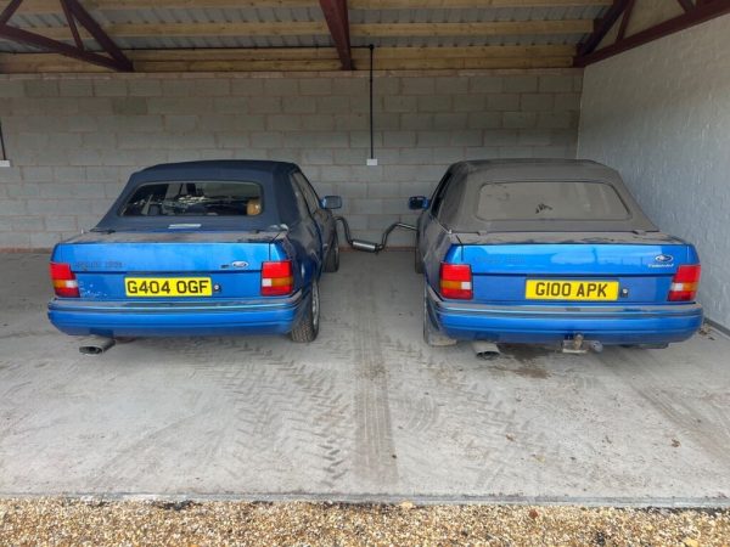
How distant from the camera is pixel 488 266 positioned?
292 centimetres

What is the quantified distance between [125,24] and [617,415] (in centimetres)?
668

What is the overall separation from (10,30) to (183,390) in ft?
14.1

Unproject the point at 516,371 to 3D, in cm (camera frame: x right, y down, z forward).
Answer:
(103, 67, 339)

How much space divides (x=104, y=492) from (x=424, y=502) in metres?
1.42

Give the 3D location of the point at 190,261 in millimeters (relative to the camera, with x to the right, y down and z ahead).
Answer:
(-1051, -70, 2996)

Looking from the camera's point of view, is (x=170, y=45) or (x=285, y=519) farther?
(x=170, y=45)

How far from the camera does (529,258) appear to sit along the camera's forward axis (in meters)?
2.87

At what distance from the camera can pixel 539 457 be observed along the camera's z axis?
8.06 ft

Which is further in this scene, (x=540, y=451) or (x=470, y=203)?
(x=470, y=203)

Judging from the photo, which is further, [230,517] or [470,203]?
[470,203]

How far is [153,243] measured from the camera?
2.99 m

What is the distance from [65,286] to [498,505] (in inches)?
109

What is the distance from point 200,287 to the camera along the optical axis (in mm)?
3047

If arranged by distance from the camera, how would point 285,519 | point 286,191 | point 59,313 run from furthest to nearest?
1. point 286,191
2. point 59,313
3. point 285,519

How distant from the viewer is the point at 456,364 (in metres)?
3.51

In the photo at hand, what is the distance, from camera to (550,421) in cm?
278

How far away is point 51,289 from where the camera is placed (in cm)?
548

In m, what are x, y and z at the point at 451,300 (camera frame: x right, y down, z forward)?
(0.53, 0.17, 3.04)

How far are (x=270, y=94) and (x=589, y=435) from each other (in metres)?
6.06

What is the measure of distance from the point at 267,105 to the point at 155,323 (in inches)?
189

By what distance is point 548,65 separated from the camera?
689cm

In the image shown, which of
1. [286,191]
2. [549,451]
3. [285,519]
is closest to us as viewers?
[285,519]
